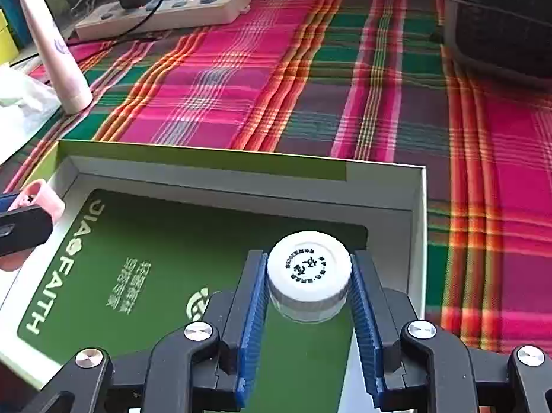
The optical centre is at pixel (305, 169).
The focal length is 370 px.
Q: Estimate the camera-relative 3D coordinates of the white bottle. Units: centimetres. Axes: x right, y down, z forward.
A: (0.1, 3.1, 10.8)
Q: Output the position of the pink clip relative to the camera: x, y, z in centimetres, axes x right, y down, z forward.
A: (-12.4, 1.2, 13.9)
